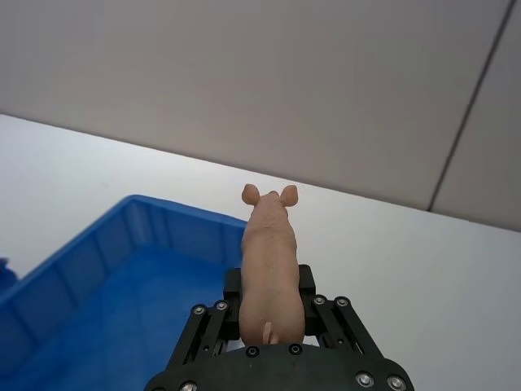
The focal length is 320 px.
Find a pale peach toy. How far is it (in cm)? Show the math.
Pixel: (272, 309)
Edge pixels: (242, 264), (297, 264)
Span in the image = 297 - 242 = 55 px
Physical span ≈ 2.6 cm
Distance from the camera = focal length * physical span / span in the image = 320 * 2.6 / 55 = 15.1 cm
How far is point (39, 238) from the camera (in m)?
0.421
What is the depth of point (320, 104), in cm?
47.6
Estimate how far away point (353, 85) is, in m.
0.445
